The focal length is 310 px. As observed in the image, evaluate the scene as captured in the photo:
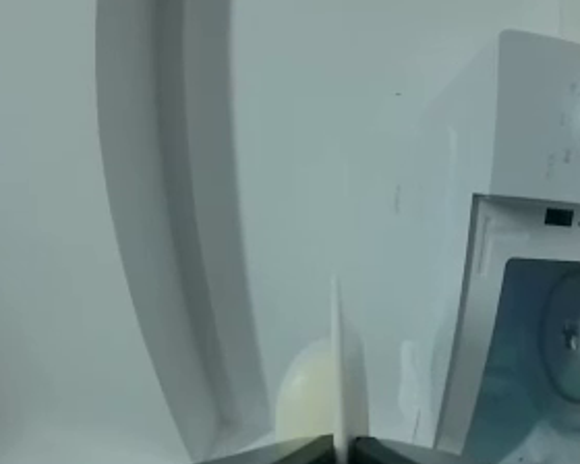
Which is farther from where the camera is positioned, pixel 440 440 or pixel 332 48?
pixel 332 48

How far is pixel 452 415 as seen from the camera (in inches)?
8.70

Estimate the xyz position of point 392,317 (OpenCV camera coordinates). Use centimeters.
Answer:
(20.1, 16.9, 57.9)

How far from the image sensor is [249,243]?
624 millimetres

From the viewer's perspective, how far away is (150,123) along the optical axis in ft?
1.917

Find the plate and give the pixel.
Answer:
[336, 367]

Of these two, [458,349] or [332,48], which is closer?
[458,349]

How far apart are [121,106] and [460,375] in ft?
2.005

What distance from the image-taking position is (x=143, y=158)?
574 mm

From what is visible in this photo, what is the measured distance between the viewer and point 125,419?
0.638m

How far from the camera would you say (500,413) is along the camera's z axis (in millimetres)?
362

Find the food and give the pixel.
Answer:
[301, 388]

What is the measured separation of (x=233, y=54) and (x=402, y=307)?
567 mm

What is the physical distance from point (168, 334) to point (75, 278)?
210 millimetres

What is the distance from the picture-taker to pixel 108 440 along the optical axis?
695 mm

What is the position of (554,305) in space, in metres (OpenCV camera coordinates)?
(0.369, 0.093, 0.333)

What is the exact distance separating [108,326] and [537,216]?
673mm

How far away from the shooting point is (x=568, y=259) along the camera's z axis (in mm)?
173

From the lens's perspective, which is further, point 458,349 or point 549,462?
point 549,462
